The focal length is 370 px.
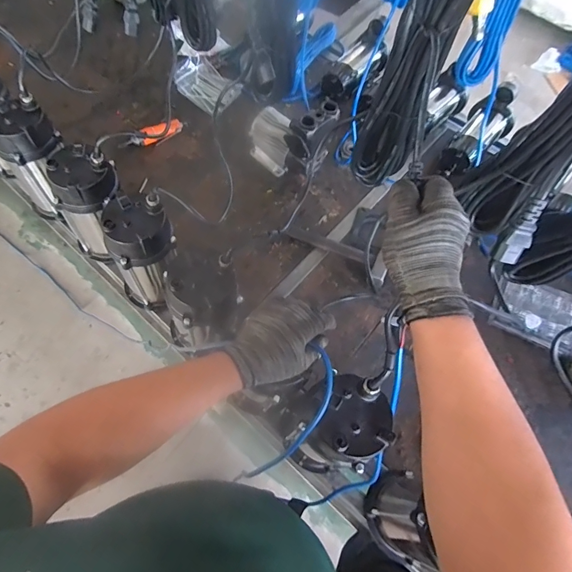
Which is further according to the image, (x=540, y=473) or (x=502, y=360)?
(x=502, y=360)

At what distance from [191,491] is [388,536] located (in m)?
0.484

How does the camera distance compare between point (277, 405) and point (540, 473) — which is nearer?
point (540, 473)

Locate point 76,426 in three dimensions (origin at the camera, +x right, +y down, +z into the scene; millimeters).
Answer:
(-224, 148, 373)

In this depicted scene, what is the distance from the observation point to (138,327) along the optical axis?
1.472 meters

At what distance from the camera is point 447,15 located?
381 millimetres

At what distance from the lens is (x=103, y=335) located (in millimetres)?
1482

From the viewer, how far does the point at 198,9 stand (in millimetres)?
634

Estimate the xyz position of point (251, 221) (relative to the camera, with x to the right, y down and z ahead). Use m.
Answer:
(-0.092, -0.164, 0.925)

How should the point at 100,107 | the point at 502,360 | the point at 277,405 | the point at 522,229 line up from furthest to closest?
the point at 100,107 → the point at 502,360 → the point at 277,405 → the point at 522,229

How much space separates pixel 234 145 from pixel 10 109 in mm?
533

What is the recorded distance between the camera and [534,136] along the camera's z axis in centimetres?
44.6

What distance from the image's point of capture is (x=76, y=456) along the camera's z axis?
14.49 inches

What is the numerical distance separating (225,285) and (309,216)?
444 millimetres

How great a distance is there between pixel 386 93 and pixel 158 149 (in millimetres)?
721

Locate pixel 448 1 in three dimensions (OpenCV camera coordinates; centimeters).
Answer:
(15.6, -27.9, 37.6)

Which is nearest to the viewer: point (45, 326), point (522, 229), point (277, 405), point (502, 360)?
point (522, 229)

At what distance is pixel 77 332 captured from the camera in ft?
4.833

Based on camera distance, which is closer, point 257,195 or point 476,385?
point 476,385

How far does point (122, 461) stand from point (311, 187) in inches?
31.86

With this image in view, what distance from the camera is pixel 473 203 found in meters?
0.567

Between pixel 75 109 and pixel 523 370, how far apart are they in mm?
1430

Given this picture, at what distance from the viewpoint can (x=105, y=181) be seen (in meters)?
0.651
